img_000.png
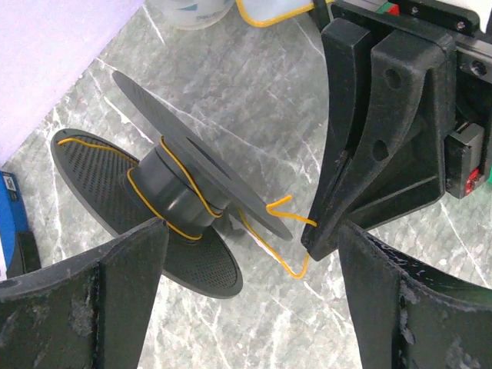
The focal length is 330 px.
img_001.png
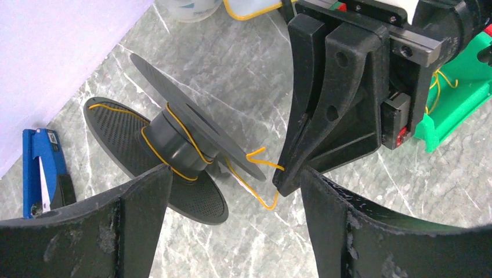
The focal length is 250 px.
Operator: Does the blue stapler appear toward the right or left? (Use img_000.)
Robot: left
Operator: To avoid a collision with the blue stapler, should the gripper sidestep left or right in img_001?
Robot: right
